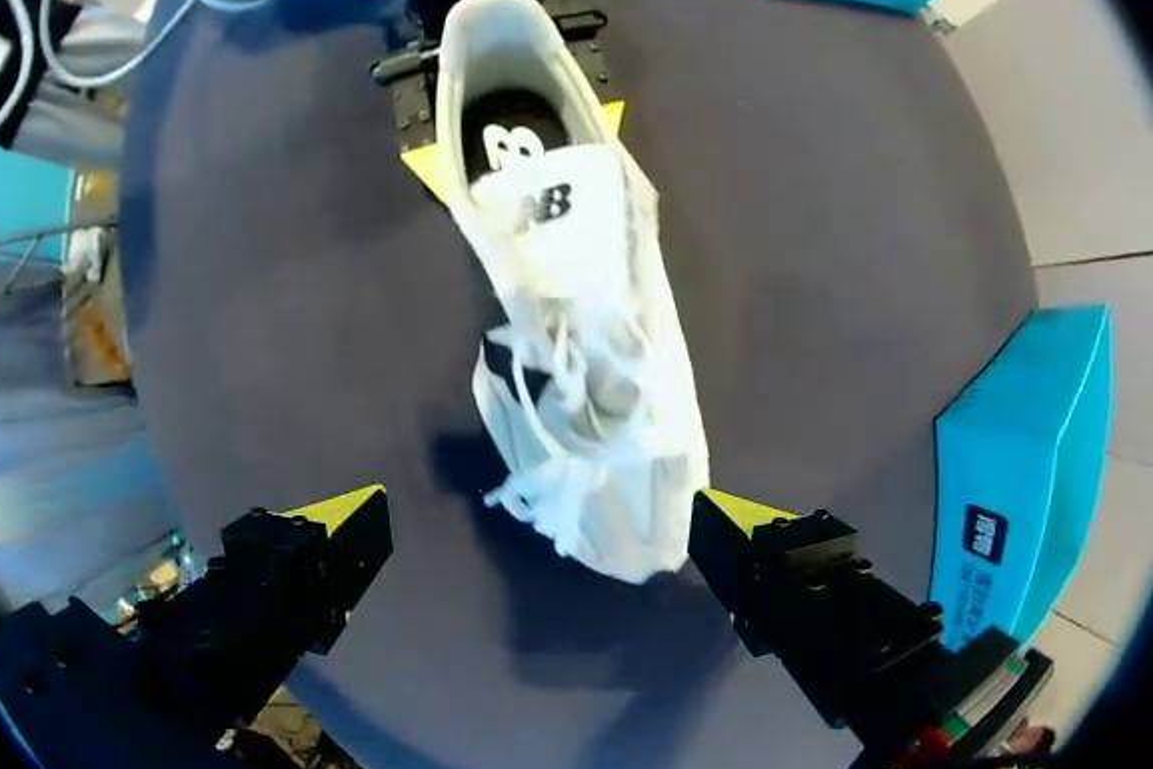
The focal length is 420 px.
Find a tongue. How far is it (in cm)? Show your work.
Location: (560, 204)
Edges: (545, 152), (558, 299)
Size in the image = √((558 - 545)² + (299 - 152)²) = 148 px
Actual size ≈ 5.0 cm
Depth = focal length · actual size / size in the image = 420 · 5.0 / 148 = 14.2 cm
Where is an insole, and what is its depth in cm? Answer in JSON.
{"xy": [506, 120], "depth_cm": 20.2}
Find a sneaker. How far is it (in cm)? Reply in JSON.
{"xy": [582, 380], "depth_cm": 15.3}
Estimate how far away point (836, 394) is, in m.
0.24
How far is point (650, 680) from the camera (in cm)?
24.3
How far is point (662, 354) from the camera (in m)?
0.16
